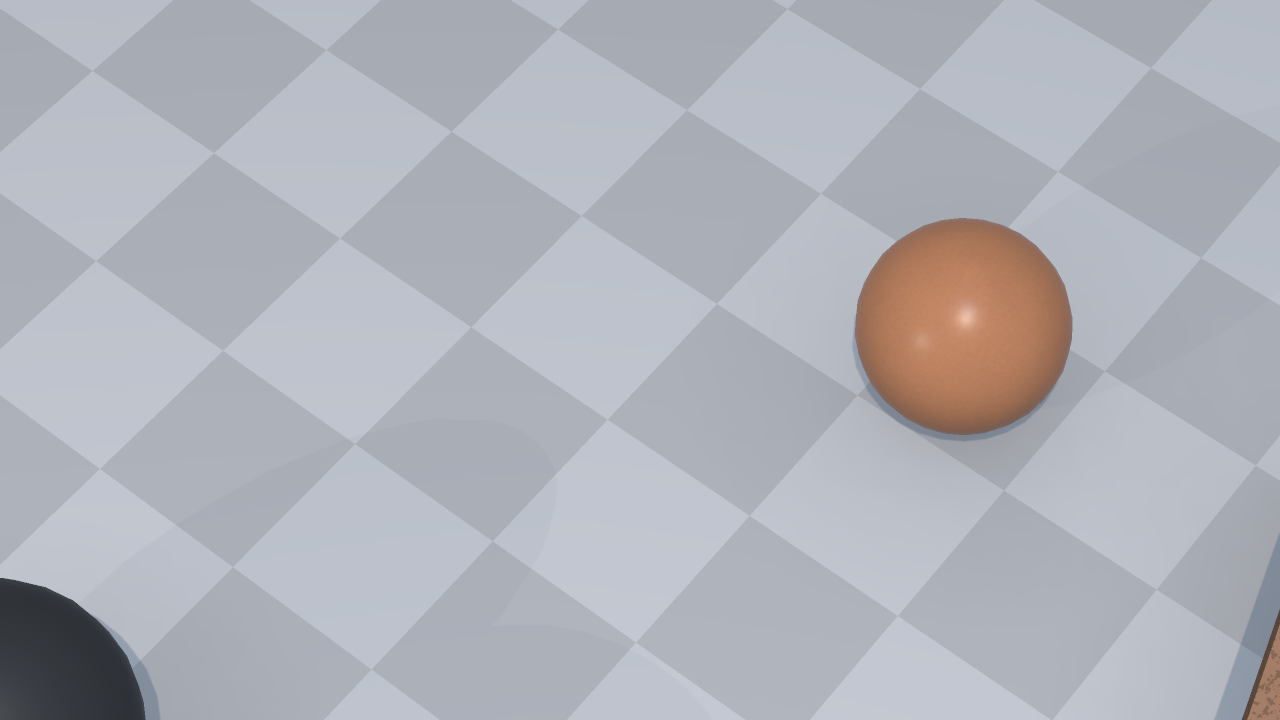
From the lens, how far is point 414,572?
592 millimetres

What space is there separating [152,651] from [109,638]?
43 millimetres

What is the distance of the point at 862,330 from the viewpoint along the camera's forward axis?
59.1cm

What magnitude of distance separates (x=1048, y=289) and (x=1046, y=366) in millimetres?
15

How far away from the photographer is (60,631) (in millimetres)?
528

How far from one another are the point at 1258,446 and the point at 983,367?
0.068 meters

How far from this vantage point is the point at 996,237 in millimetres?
586

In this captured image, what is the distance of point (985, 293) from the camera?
1.893ft

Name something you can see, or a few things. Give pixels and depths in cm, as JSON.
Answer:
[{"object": "ball", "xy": [963, 326], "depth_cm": 57.6}]

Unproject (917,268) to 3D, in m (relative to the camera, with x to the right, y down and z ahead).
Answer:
(0.054, -0.018, 0.582)

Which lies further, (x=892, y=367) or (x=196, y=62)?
(x=196, y=62)

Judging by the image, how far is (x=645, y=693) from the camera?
0.577m

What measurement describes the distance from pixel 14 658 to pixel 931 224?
19.7 centimetres

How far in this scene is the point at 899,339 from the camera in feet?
1.907

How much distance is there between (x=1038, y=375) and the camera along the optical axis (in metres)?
0.583

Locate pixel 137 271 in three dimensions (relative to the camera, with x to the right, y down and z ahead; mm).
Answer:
(-105, -19, 631)

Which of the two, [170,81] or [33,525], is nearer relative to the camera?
[33,525]
